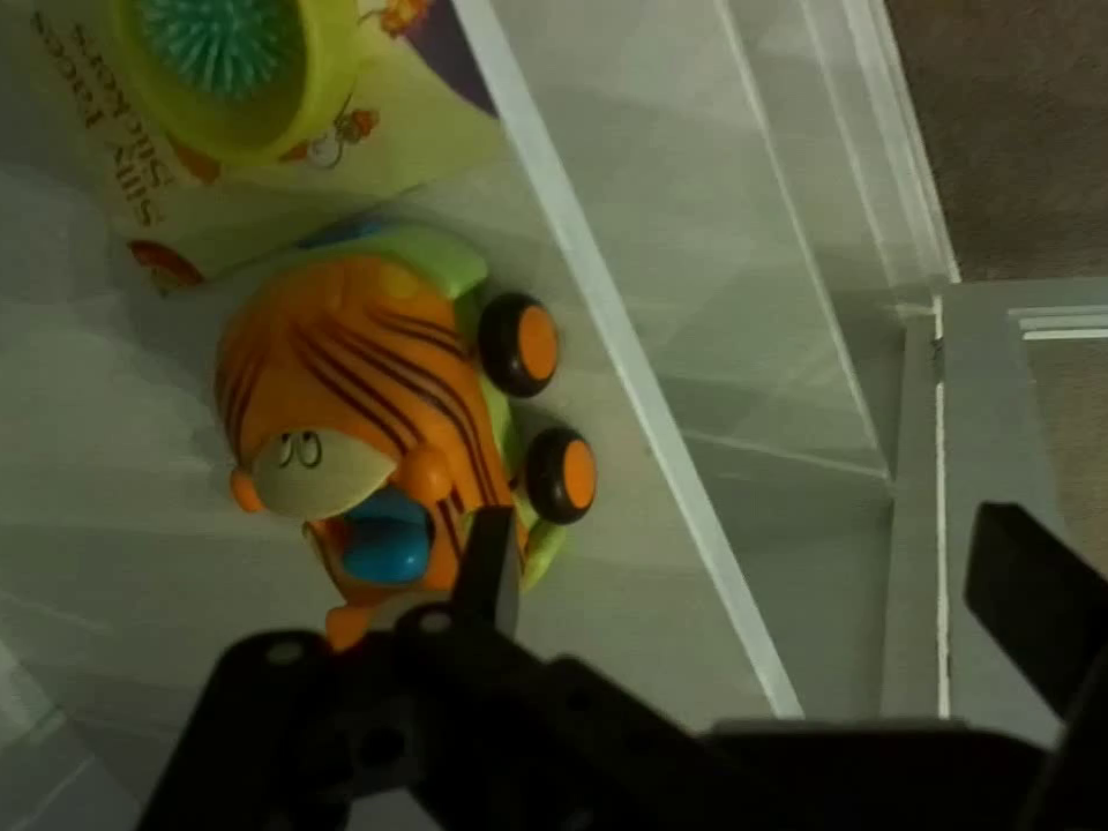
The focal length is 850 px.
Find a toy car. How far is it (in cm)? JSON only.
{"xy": [371, 371], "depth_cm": 20.7}
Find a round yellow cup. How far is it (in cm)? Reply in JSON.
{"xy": [247, 130], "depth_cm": 20.7}
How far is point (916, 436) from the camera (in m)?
0.58
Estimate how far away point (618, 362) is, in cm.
24.7
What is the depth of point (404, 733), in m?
0.11
